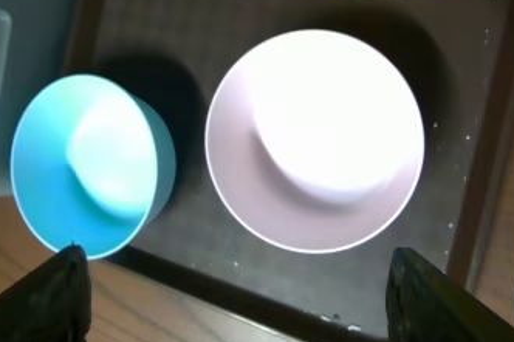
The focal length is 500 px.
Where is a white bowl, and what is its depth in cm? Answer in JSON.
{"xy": [315, 124], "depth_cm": 30.7}
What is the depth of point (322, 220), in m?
0.291
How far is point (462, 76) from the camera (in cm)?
28.5
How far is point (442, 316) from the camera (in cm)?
7.2
